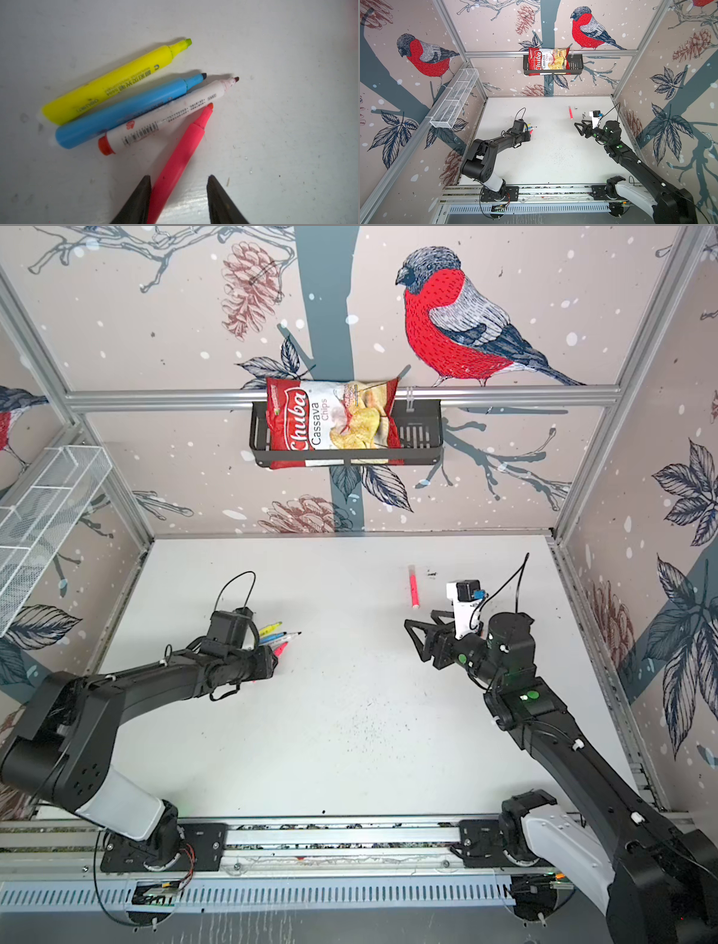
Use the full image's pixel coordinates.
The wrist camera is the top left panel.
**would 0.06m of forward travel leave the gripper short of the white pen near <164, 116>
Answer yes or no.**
no

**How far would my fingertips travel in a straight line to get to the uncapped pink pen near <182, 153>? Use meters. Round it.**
0.02m

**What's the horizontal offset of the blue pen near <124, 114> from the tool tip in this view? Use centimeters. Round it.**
4cm left

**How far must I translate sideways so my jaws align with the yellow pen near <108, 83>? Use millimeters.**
48mm left

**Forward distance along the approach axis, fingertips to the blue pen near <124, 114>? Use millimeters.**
18mm

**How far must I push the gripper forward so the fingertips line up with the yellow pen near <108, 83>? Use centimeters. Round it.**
3cm

